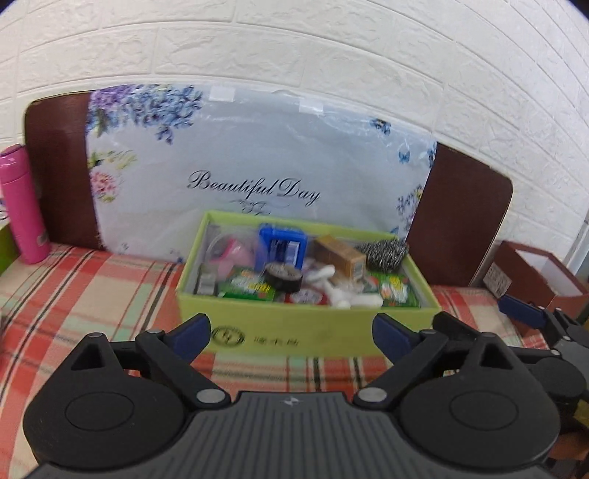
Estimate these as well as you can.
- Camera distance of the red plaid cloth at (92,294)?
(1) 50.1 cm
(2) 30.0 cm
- (2) 30.0 cm
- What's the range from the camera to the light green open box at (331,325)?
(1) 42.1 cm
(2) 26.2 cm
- (2) 26.2 cm
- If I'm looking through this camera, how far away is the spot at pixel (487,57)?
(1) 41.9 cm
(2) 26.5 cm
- (2) 26.5 cm
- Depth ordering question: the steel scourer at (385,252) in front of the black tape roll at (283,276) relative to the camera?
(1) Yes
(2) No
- (2) No
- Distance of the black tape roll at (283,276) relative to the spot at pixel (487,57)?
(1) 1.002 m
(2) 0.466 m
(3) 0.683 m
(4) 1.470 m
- (2) 0.466 m
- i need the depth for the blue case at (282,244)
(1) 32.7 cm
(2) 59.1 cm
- (1) 32.7 cm
